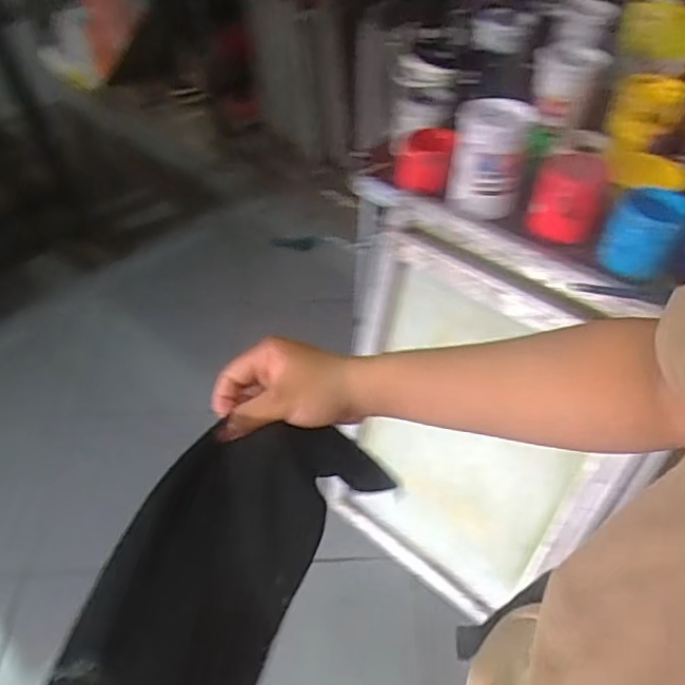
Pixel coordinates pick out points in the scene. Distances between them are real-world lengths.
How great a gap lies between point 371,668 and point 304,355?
919 millimetres

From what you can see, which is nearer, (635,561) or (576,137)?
(635,561)

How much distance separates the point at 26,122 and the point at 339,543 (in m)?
1.671

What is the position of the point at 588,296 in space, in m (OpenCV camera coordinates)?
(0.317, -0.059, 0.773)

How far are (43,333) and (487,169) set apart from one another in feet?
4.272

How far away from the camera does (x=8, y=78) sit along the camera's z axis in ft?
5.994

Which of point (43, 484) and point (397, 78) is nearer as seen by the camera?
point (397, 78)

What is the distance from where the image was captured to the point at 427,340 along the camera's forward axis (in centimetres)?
98.5

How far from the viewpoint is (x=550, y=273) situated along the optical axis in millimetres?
836

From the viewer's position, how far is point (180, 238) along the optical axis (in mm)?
2028

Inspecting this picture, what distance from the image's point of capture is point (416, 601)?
1.192 meters

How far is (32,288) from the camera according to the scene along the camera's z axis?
6.569 feet

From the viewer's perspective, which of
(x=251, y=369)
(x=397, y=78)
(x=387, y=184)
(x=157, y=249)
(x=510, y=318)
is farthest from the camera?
(x=157, y=249)

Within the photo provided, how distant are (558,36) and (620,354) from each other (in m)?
1.031

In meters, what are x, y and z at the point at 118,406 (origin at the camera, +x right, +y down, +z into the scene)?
(-0.625, 0.178, 1.672)

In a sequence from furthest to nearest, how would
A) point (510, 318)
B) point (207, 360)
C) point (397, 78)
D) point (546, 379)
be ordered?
point (207, 360) → point (397, 78) → point (510, 318) → point (546, 379)

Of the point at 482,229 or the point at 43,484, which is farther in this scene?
the point at 43,484

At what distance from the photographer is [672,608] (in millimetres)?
227

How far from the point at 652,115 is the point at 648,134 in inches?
1.22

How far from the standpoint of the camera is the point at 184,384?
175.5 cm

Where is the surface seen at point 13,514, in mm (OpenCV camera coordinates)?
(-812, 425, 1478)

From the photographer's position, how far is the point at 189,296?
2090 mm

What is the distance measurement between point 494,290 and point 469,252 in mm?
73
